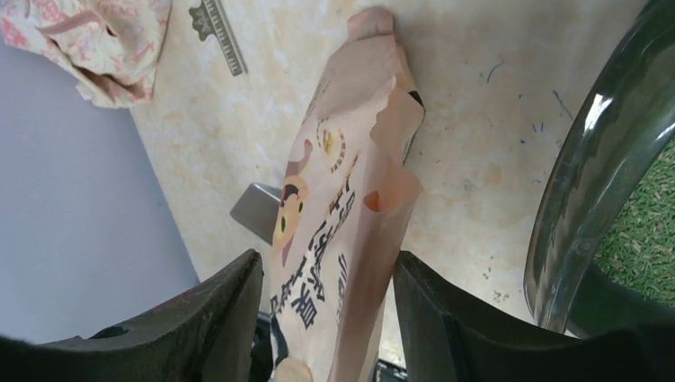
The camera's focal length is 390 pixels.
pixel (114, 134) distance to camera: 0.770 meters
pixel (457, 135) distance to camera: 0.336 meters
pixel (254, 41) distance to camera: 0.452 meters
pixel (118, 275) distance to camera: 0.783 meters
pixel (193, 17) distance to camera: 0.474 meters
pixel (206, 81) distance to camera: 0.543 meters
